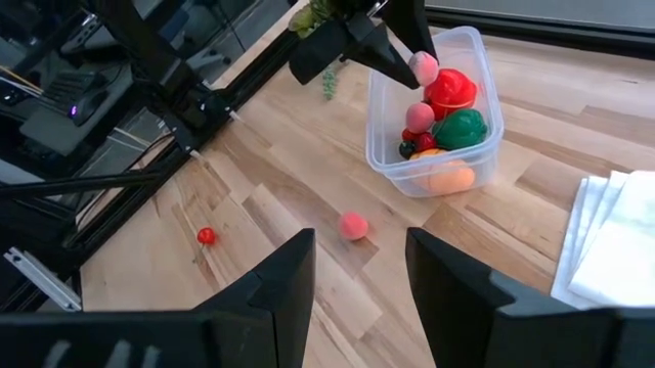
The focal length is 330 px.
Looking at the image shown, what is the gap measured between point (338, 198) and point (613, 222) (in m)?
0.272

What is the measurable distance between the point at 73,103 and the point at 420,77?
1065 millimetres

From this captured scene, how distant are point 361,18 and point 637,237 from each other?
28.1cm

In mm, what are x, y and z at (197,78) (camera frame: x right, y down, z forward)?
(-254, -197, 614)

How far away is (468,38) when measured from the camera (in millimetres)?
354

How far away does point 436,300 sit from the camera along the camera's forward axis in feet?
0.267

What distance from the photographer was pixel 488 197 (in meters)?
0.334

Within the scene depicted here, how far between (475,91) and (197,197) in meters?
0.463

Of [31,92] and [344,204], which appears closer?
[344,204]

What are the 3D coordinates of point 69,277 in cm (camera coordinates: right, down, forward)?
(-50.7, 17.7, 63.1)

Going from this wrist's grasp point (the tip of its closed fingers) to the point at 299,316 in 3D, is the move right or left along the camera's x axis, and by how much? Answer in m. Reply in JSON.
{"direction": "left", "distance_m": 0.019}

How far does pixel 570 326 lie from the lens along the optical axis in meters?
0.042

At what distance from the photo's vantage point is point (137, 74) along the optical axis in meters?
0.553

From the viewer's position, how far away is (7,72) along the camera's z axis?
2.091m

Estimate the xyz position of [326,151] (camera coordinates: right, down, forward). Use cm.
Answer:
(-1.1, -4.8, 48.5)

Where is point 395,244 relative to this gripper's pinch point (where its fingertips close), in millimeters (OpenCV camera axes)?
(54, 45, 246)

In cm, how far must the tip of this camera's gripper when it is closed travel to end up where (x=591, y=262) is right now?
24.3

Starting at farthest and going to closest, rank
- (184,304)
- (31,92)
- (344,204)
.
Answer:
(31,92) → (184,304) → (344,204)

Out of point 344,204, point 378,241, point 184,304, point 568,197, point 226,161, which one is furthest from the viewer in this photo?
point 226,161

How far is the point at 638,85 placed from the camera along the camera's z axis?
32.6 centimetres

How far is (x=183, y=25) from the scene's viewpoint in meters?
3.249

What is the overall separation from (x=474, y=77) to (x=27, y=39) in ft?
11.166

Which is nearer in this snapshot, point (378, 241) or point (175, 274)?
point (378, 241)

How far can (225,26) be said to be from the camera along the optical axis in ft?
11.345

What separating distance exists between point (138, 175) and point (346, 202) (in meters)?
0.443

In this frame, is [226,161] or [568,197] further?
[226,161]

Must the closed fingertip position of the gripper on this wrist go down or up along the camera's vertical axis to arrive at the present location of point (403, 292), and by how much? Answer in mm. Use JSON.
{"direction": "down", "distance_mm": 86}
